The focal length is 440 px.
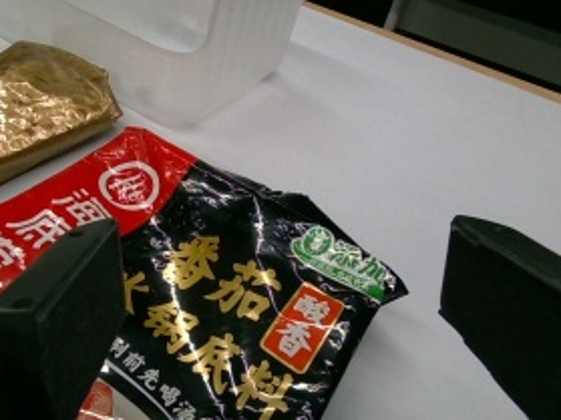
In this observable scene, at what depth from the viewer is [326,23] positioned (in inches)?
17.15

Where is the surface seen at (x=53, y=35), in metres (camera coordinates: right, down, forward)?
(-0.143, -0.110, 0.262)

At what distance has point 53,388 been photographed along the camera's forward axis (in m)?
0.062

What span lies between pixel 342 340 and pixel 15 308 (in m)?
0.116

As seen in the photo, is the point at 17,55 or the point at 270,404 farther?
the point at 17,55

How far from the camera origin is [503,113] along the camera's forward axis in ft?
1.223

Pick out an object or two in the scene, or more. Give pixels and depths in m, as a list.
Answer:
- red-and-black packet (242, 302): 0.156 m

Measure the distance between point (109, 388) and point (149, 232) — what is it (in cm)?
6.7

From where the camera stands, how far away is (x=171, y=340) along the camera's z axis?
14.6 cm

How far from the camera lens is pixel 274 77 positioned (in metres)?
0.337

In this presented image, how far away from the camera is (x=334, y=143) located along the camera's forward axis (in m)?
0.291

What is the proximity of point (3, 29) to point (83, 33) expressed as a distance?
94 millimetres

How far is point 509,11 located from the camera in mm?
1553

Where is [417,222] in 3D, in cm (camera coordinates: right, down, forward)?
(7.7, 0.7, 25.5)

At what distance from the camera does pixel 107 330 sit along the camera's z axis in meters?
0.084

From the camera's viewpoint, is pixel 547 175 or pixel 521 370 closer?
pixel 521 370

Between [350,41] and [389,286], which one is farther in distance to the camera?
[350,41]

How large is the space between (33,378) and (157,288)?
0.327 ft
